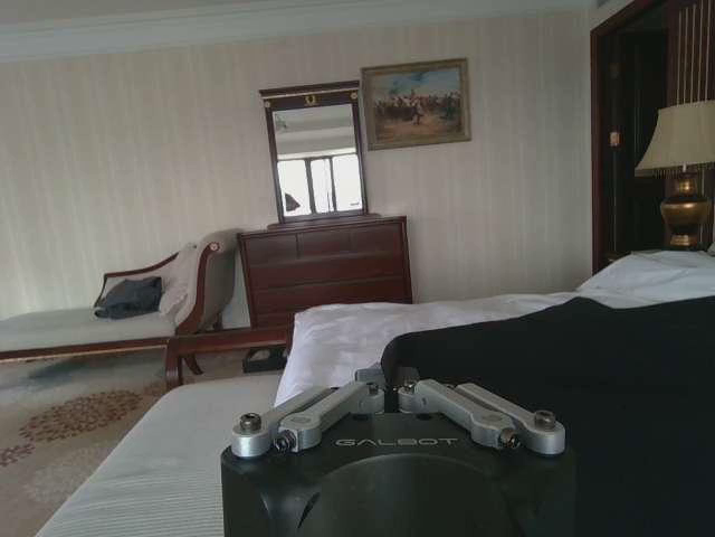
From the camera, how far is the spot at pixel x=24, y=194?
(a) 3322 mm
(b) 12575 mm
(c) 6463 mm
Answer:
a
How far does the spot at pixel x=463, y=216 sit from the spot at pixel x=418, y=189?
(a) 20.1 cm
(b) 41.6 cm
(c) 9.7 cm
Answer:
b
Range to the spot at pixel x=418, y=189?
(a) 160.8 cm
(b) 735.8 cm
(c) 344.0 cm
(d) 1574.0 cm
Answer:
c
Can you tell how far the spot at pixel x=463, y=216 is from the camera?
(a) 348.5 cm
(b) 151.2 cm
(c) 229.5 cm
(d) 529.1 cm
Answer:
a
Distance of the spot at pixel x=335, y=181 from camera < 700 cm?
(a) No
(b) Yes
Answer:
b
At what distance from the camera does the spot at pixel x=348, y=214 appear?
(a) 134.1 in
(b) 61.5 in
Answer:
a
